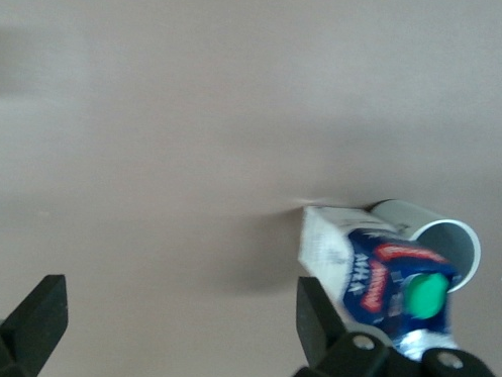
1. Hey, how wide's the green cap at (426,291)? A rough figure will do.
31 millimeters
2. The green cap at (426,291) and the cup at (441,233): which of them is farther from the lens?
the cup
